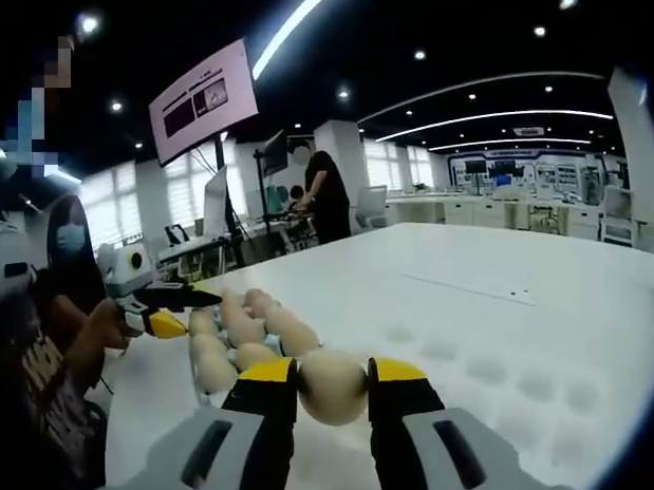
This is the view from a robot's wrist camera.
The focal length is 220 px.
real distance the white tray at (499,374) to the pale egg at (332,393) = 167 mm.
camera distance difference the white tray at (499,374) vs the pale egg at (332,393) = 42 mm.
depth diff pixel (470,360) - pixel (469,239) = -480 mm.
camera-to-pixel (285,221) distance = 2290 mm.
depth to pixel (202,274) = 2036 mm.
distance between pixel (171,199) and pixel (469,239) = 4575 mm.
